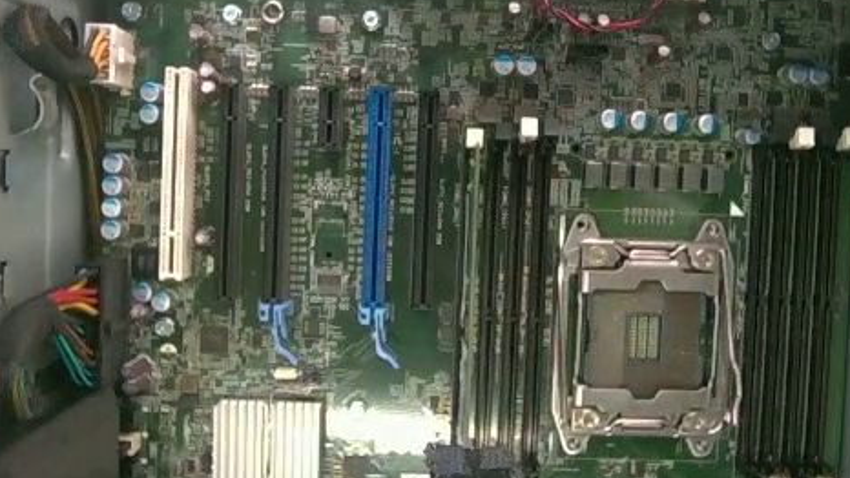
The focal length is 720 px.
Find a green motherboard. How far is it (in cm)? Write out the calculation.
Position in the image: (340, 338)
Edges: (133, 270), (751, 271)
Size in the image = √((751 - 133)² + (271 - 270)²) = 618 px
Actual size ≈ 26.4 cm
Depth = focal length · actual size / size in the image = 720 · 26.4 / 618 = 30.8 cm
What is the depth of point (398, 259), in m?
0.306
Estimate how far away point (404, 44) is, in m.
0.304
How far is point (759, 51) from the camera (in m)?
0.309
